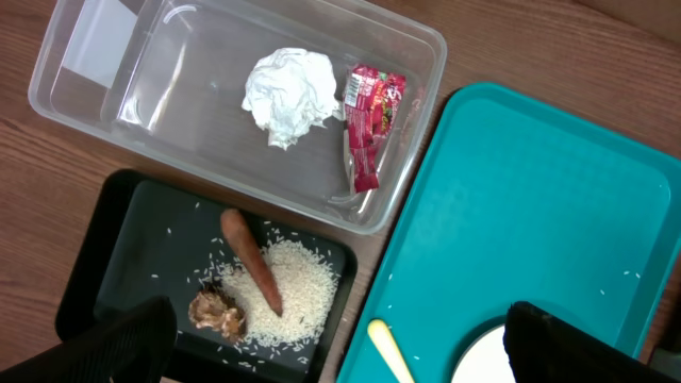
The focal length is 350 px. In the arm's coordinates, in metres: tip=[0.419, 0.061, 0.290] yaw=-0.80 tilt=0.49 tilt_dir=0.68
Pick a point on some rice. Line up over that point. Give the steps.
Rice: at (301, 271)
Spot straight below the gripper: (328, 230)
Error right in the image ≈ -0.029 m
Error up in the image ≈ -0.046 m
Image right, in the arm's axes = (cos(yaw), sin(yaw)) = (cos(-0.80), sin(-0.80)) = (0.697, -0.717)
Image up, in the arm's axes = (-sin(yaw), cos(yaw)) = (0.717, 0.697)
Move = error right * image right + error up * image up = -0.029 * (0.697, -0.717) + (-0.046) * (0.717, 0.697) = (-0.053, -0.011) m
Goal = tip + move = (0.419, 0.061) + (-0.053, -0.011) = (0.366, 0.050) m
Distance to move = sqrt((-0.053)^2 + (-0.011)^2) = 0.054 m
Lined up before moving (within 0.02 m)? 0.054 >= 0.02, so no
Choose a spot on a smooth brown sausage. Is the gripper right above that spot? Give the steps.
Smooth brown sausage: at (235, 228)
Spot straight below the gripper: (328, 230)
Error right in the image ≈ -0.096 m
Error up in the image ≈ 0.004 m
Image right, in the arm's axes = (cos(yaw), sin(yaw)) = (cos(-0.80), sin(-0.80)) = (0.697, -0.717)
Image up, in the arm's axes = (-sin(yaw), cos(yaw)) = (0.717, 0.697)
Move = error right * image right + error up * image up = -0.096 * (0.697, -0.717) + 0.004 * (0.717, 0.697) = (-0.064, 0.072) m
Goal = tip + move = (0.419, 0.061) + (-0.064, 0.072) = (0.355, 0.133) m
Distance to move = sqrt((-0.064)^2 + 0.072^2) = 0.096 m
Lined up (within 0.02 m)? 0.096 >= 0.02, so no
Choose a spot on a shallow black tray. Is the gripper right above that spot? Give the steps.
Shallow black tray: at (131, 250)
Spot straight below the gripper: (328, 230)
Error right in the image ≈ -0.219 m
Error up in the image ≈ -0.024 m
Image right, in the arm's axes = (cos(yaw), sin(yaw)) = (cos(-0.80), sin(-0.80)) = (0.697, -0.717)
Image up, in the arm's axes = (-sin(yaw), cos(yaw)) = (0.717, 0.697)
Move = error right * image right + error up * image up = -0.219 * (0.697, -0.717) + (-0.024) * (0.717, 0.697) = (-0.170, 0.140) m
Goal = tip + move = (0.419, 0.061) + (-0.170, 0.140) = (0.249, 0.201) m
Distance to move = sqrt((-0.170)^2 + 0.140^2) = 0.220 m
Lined up (within 0.02 m)? 0.220 >= 0.02, so no
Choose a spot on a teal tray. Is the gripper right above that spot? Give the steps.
Teal tray: at (540, 222)
Spot straight below the gripper: (328, 230)
Error right in the image ≈ 0.244 m
Error up in the image ≈ 0.010 m
Image right, in the arm's axes = (cos(yaw), sin(yaw)) = (cos(-0.80), sin(-0.80)) = (0.697, -0.717)
Image up, in the arm's axes = (-sin(yaw), cos(yaw)) = (0.717, 0.697)
Move = error right * image right + error up * image up = 0.244 * (0.697, -0.717) + 0.010 * (0.717, 0.697) = (0.177, -0.168) m
Goal = tip + move = (0.419, 0.061) + (0.177, -0.168) = (0.596, -0.107) m
Distance to move = sqrt(0.177^2 + (-0.168)^2) = 0.244 m
Lined up (within 0.02 m)? 0.244 >= 0.02, so no
